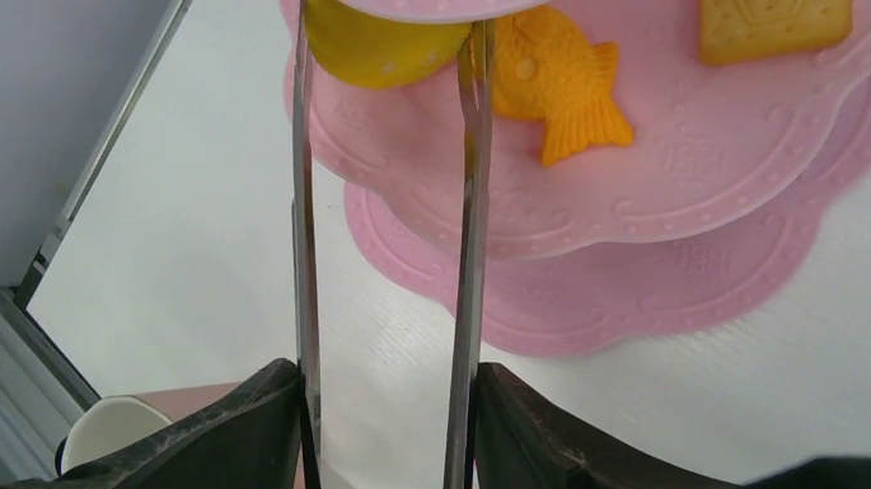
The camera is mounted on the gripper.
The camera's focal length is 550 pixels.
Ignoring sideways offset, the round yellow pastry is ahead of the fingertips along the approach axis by 62 mm.
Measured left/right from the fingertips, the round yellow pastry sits 2 mm to the left.
